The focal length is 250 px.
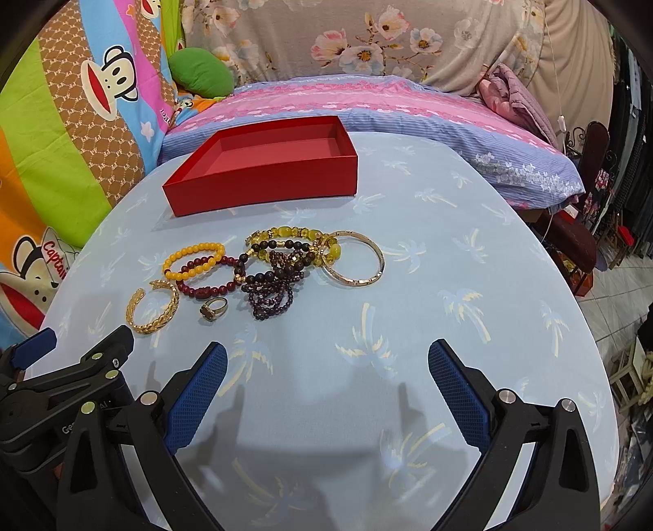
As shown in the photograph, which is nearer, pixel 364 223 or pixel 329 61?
pixel 364 223

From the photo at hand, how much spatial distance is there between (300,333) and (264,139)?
1.363 ft

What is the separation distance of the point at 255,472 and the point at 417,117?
2.208 ft

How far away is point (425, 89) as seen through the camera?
0.942 m

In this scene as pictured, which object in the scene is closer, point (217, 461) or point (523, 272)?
point (217, 461)

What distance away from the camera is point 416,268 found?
0.214 meters

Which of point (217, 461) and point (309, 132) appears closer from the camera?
point (217, 461)

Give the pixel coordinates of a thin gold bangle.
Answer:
(353, 259)

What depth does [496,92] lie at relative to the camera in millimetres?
738

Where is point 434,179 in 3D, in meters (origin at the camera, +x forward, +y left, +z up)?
(0.326, -0.155, 0.139)

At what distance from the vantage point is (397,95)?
743 mm

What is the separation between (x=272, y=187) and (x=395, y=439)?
26.9 cm

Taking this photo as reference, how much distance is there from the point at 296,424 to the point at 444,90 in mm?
1442

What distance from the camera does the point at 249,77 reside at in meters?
0.963

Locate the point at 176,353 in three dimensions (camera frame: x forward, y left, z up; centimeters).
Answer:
(16.5, 11.8, -6.2)

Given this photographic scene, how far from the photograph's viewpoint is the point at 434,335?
0.170m

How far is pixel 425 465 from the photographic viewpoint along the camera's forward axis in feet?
0.362

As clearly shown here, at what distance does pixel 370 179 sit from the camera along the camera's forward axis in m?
0.320
